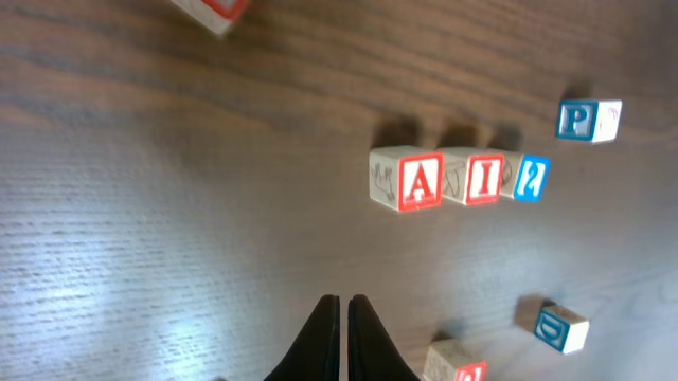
Depth estimate for the spot at pixel <92, 138>, please. Maybe 0.139 m.
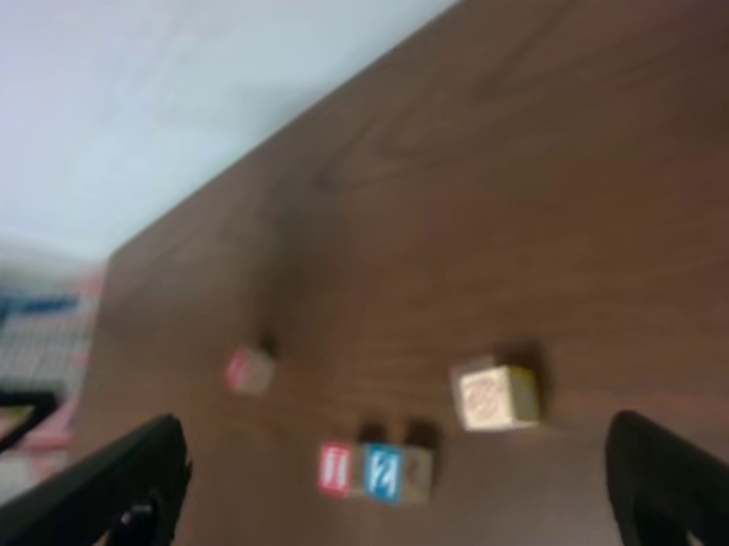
Depth estimate for the spot at pixel <444, 376>, please. Maybe 0.323 m.
